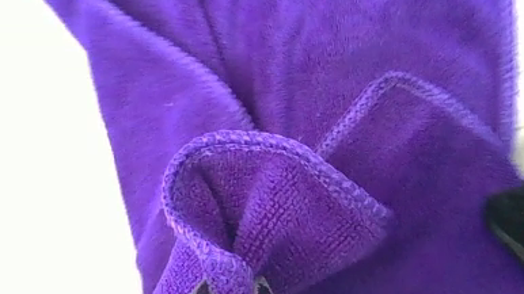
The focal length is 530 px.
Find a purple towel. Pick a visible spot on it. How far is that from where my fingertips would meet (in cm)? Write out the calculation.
Where the fingertips would meet: pixel (237, 286), depth ≈ 14.9 cm
Purple towel: pixel (302, 53), depth ≈ 22.5 cm
Forward = object depth − fingertip depth = 22.5 − 14.9 = 7.6 cm
Right of the fingertips ≈ 2.4 cm
Down from the fingertips ≈ -9.0 cm
Straight-line distance = √(forward² + right² + down²) = √(7.6² + 2.4² + (-9.0)²) = 12.0 cm
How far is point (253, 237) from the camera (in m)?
0.155
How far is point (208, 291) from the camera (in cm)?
12.7
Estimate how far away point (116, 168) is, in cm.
22.3
